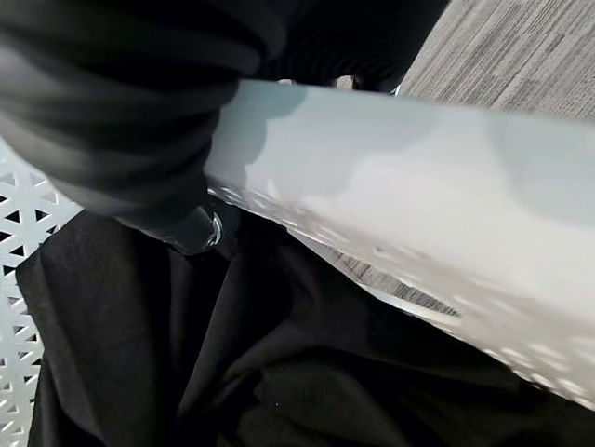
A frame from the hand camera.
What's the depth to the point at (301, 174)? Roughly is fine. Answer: around 0.07 m
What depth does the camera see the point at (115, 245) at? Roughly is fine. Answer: around 0.11 m
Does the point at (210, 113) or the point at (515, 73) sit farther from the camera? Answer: the point at (515, 73)
